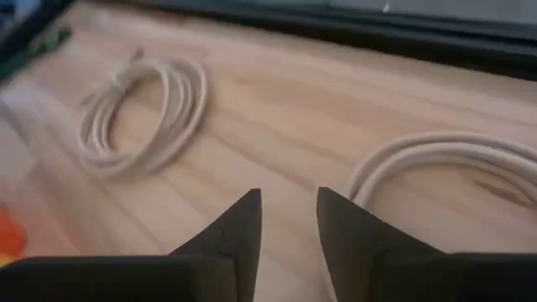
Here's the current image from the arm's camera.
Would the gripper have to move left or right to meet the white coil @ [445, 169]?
right
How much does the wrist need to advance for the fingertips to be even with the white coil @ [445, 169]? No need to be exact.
roughly 6 cm
